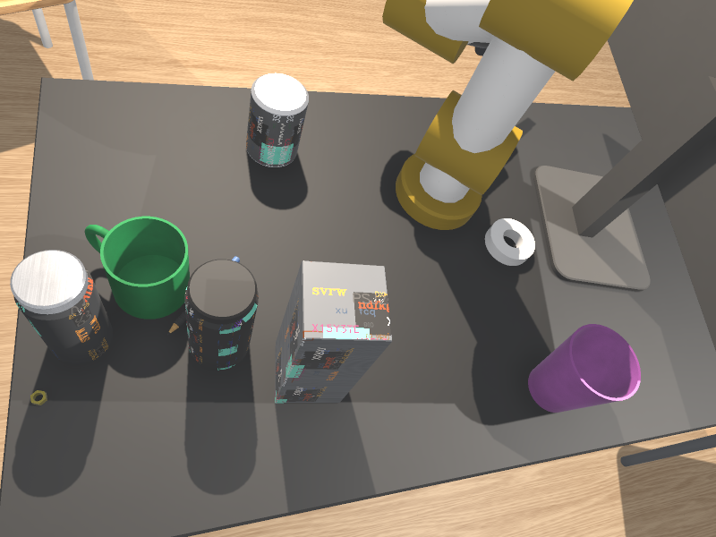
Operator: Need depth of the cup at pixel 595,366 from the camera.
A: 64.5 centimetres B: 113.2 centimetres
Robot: A
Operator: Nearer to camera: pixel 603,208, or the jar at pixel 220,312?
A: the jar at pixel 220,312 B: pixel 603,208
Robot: A
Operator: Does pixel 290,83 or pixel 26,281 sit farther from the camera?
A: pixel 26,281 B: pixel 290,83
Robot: B
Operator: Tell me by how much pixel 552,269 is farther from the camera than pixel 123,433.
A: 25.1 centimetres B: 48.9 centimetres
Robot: A
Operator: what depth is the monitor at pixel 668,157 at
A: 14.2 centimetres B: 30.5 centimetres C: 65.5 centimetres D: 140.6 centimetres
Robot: C
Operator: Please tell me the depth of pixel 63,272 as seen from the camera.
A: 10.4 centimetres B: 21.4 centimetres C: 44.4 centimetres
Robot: C
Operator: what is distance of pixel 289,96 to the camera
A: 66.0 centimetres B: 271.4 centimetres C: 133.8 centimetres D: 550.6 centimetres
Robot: A
